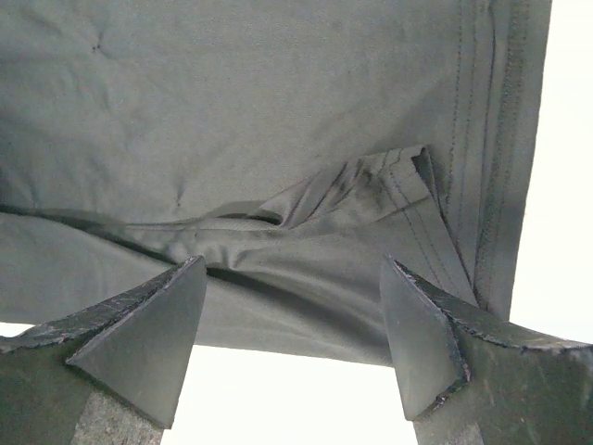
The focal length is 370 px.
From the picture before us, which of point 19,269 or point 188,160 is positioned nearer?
point 188,160

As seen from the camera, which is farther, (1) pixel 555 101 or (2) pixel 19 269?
(2) pixel 19 269

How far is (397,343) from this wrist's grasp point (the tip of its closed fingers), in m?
0.052

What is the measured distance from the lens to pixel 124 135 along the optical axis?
250mm

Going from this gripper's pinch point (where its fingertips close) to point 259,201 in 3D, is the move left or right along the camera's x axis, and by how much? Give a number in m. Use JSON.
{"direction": "left", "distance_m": 0.022}

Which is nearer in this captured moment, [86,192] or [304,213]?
[304,213]

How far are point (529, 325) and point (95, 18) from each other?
0.321 m

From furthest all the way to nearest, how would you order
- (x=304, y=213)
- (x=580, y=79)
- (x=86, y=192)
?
1. (x=86, y=192)
2. (x=304, y=213)
3. (x=580, y=79)

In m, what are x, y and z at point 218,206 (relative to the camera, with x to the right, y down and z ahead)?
(-0.056, -0.009, 0.239)

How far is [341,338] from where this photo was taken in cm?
23.1

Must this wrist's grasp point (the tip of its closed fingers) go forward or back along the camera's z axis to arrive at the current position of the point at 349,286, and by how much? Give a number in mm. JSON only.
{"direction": "forward", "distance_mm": 71}

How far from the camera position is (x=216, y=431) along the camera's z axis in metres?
0.289

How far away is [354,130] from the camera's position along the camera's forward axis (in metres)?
0.198

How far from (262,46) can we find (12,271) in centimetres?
30.6

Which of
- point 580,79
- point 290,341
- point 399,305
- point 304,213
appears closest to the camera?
point 399,305

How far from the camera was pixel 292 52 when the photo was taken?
200mm

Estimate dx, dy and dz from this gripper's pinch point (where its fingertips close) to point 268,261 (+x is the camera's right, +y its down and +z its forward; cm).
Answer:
(-1.8, 0.8, 8.6)

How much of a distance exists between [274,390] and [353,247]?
126mm

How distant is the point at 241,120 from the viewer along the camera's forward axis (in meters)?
0.219

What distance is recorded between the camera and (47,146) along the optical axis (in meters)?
0.277

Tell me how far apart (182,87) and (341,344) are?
19.1 cm

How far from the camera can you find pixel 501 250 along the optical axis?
18.8cm

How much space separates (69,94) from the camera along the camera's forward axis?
258 millimetres

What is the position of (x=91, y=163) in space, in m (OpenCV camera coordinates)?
(-0.157, -0.042, 0.266)

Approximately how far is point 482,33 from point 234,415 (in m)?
0.295

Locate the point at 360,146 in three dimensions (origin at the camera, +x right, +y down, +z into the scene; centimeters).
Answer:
(3.1, -4.0, 19.9)

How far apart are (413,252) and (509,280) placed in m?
0.050
